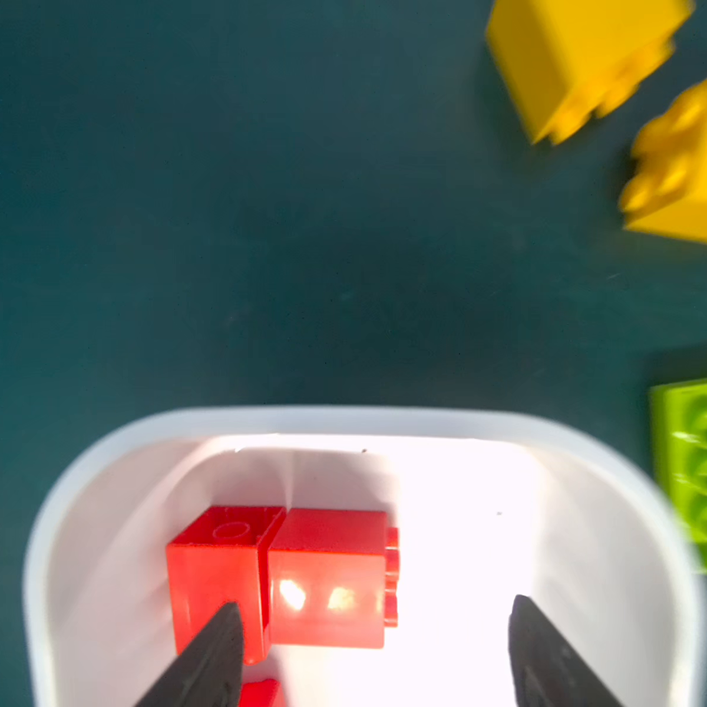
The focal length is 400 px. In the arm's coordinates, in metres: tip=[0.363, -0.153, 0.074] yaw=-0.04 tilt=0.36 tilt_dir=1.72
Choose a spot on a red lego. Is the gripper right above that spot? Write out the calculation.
Red lego: at (334, 551)
Going straight down, the gripper lands at: (381, 498)
Offset right in the image ≈ -0.014 m
Offset up in the image ≈ -0.005 m
Image right, in the arm's axes = (cos(yaw), sin(yaw)) = (cos(-0.04), sin(-0.04)) = (0.999, -0.040)
Image up, in the arm's axes = (-sin(yaw), cos(yaw)) = (0.040, 0.999)
Move = offset right · image right + offset up · image up = -0.014 · (0.999, -0.040) + (-0.005) · (0.040, 0.999) = (-0.014, -0.004) m
Goal = tip + move = (0.363, -0.153) + (-0.014, -0.004) = (0.349, -0.157) m
Length of the move = √((-0.014)² + (-0.004)²) = 0.015 m
Lined up (within 0.02 m)? 0.015 < 0.02, so yes
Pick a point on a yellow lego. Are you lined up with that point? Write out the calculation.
Yellow lego: at (574, 52)
Going straight down, the gripper lands at: (381, 498)
Offset right in the image ≈ 0.053 m
Offset up in the image ≈ 0.129 m
Image right, in the arm's axes = (cos(yaw), sin(yaw)) = (cos(-0.04), sin(-0.04)) = (0.999, -0.040)
Image up, in the arm's axes = (-sin(yaw), cos(yaw)) = (0.040, 0.999)
Move = offset right · image right + offset up · image up = 0.053 · (0.999, -0.040) + 0.129 · (0.040, 0.999) = (0.058, 0.127) m
Goal = tip + move = (0.363, -0.153) + (0.058, 0.127) = (0.421, -0.026) m
Length of the move = √(0.058² + 0.127²) = 0.140 m
Lined up (within 0.02 m)? 0.140 ≥ 0.02, so no
